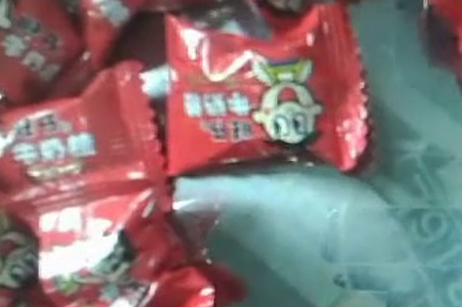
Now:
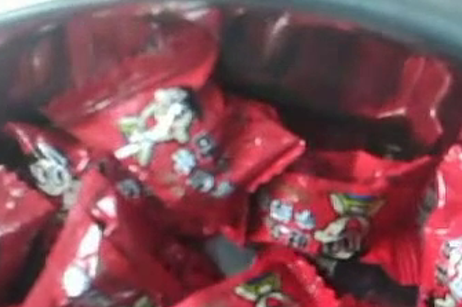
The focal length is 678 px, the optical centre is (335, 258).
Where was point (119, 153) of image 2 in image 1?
out of view
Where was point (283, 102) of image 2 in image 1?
out of view
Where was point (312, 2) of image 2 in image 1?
out of view
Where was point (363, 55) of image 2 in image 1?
out of view
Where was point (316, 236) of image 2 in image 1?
out of view
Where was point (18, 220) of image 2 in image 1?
out of view
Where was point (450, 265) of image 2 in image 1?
out of view
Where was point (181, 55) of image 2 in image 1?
out of view
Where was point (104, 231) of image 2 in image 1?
out of view
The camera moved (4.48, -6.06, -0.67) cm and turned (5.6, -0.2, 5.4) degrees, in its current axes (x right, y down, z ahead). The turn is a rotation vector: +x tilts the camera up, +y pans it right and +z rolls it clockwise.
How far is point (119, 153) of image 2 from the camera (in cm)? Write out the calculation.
Match in image 1: out of view, so can't triangulate
Depth by eye ≈ 11.9 cm
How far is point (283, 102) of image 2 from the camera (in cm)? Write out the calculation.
Match in image 1: out of view, so can't triangulate
Depth by eye ≈ 12.9 cm
